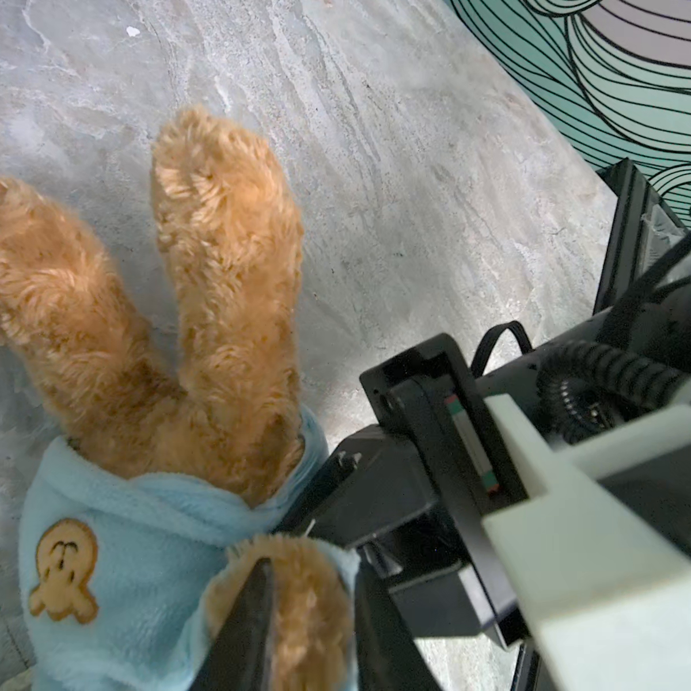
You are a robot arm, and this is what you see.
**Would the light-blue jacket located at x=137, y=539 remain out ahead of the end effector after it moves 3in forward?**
no

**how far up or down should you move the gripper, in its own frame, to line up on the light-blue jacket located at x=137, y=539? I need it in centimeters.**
Move 2.2cm down.

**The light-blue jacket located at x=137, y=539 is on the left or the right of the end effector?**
Going by the photo, left.

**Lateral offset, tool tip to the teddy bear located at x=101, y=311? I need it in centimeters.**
Around 8.5cm to the left.

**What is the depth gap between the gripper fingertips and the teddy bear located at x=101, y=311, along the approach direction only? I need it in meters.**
0.090m or so.

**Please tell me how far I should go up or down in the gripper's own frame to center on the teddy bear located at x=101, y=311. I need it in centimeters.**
It's 3.1cm up.

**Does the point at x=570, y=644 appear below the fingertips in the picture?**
Yes.

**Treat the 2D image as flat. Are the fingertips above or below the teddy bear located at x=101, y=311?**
In the 2D image, the fingertips are below the teddy bear located at x=101, y=311.

